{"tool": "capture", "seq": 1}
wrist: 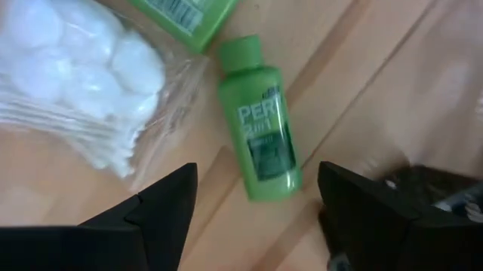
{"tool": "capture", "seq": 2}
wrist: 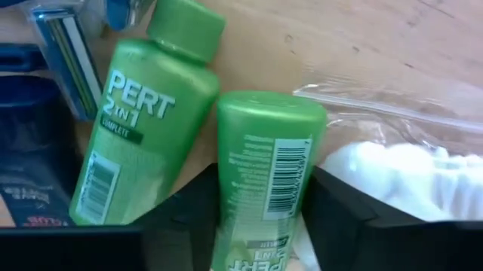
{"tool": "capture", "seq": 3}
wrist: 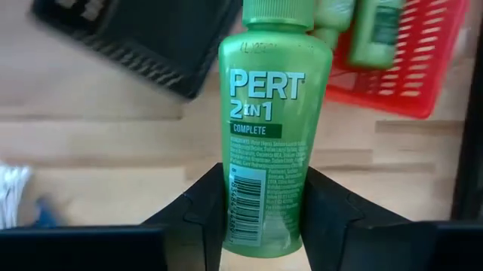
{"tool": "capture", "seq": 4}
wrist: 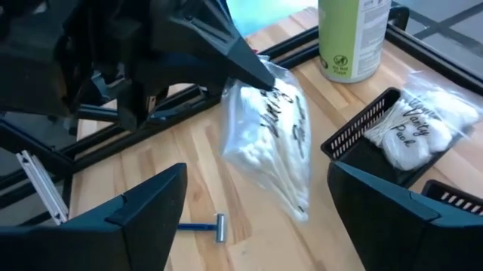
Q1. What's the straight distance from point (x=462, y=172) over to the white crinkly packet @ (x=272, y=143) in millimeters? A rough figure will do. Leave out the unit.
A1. 350

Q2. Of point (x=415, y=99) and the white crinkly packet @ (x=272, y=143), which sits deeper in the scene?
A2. point (x=415, y=99)

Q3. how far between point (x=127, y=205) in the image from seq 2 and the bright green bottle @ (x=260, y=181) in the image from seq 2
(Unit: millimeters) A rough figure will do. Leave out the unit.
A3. 51

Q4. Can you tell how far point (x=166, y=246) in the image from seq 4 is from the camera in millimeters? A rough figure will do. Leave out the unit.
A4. 86

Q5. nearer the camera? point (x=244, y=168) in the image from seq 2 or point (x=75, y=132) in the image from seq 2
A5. point (x=244, y=168) in the image from seq 2

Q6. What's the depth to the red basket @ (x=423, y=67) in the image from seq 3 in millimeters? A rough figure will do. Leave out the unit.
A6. 187

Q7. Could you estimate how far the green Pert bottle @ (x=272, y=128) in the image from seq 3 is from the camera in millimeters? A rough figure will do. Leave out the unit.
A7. 73

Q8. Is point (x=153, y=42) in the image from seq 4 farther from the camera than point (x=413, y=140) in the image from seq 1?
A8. No.

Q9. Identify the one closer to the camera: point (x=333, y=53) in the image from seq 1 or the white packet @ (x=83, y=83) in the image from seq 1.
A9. white packet @ (x=83, y=83) in the image from seq 1

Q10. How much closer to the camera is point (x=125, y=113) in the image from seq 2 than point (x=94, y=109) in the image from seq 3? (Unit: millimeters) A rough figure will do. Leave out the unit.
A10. 135

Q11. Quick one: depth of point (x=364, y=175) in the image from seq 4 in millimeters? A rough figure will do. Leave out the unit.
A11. 93

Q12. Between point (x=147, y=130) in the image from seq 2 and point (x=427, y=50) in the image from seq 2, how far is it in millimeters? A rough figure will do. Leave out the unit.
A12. 107

